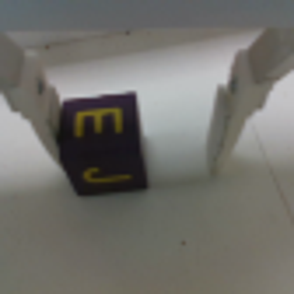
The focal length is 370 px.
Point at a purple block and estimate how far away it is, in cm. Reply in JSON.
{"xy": [99, 138], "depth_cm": 14.3}
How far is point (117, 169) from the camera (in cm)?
15.3
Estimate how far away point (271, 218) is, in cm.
15.9
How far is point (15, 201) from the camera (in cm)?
17.5
